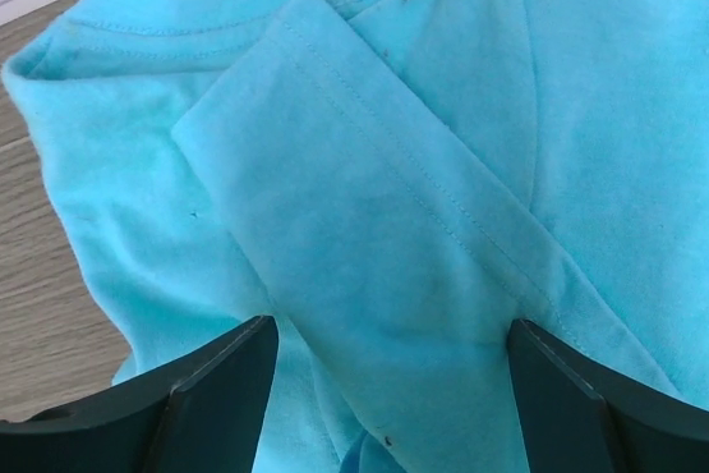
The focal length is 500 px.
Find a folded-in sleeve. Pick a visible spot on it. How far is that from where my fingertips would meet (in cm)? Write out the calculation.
Where the fingertips would meet: pixel (388, 332), depth: about 14.9 cm
Folded-in sleeve: pixel (408, 209), depth: about 14.3 cm
Forward = object depth - fingertip depth = 14.3 - 14.9 = -0.6 cm
Right of the fingertips: about 0.6 cm
Down from the fingertips: about -3.6 cm
Total distance = sqrt(forward^2 + right^2 + down^2) = sqrt((-0.6)^2 + 0.6^2 + (-3.6)^2) = 3.7 cm
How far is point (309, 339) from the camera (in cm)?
14.9
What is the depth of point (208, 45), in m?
0.152
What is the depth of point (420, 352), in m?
0.145
